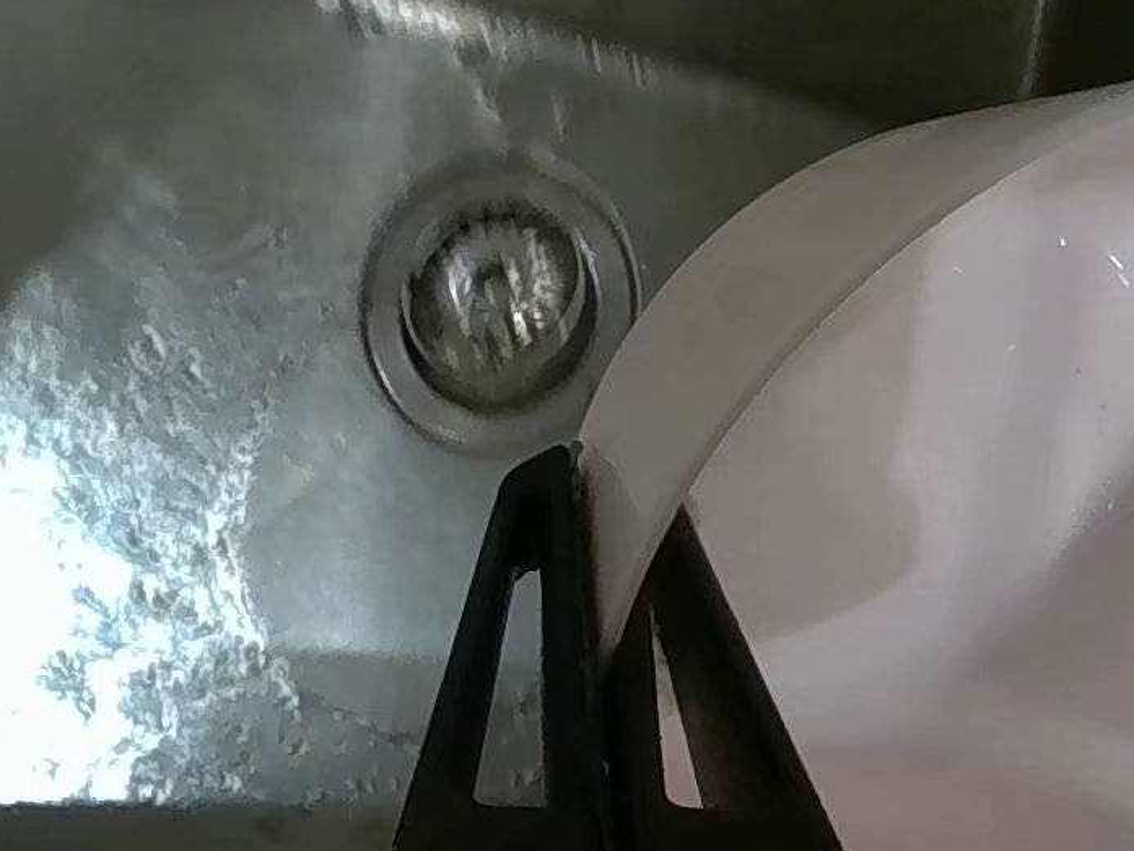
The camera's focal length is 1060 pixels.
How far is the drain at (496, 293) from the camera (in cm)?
43.4
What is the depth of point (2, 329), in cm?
38.0
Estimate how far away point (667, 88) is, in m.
0.440
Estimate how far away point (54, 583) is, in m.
0.408
